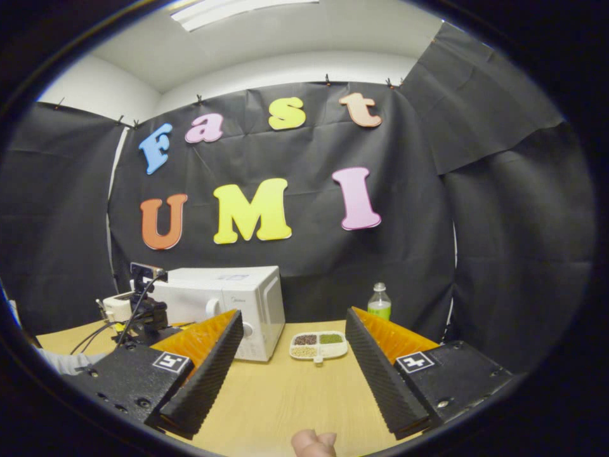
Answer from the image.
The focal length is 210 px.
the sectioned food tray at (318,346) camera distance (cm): 50.1
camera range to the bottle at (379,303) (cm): 46.1
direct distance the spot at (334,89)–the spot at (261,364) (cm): 145.7
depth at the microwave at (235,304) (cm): 42.3
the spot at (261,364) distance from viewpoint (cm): 41.9
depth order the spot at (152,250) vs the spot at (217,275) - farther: spot at (152,250)
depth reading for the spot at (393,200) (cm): 80.7
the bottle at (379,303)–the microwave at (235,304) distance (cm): 35.5
